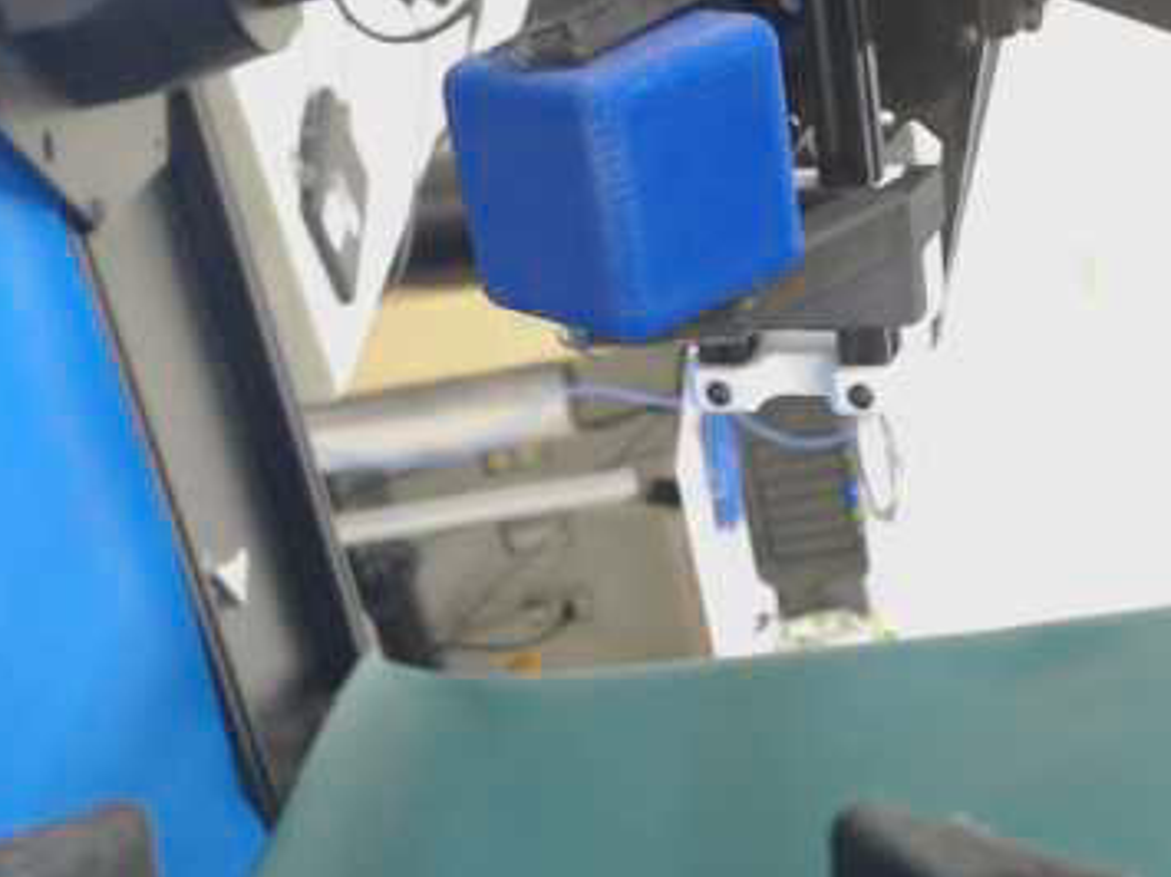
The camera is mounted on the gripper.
> width of the blue block at (x=625, y=179)? [cm]
5.1
> I'd like the distance from the camera to the blue block at (x=625, y=179). [cm]
31.3
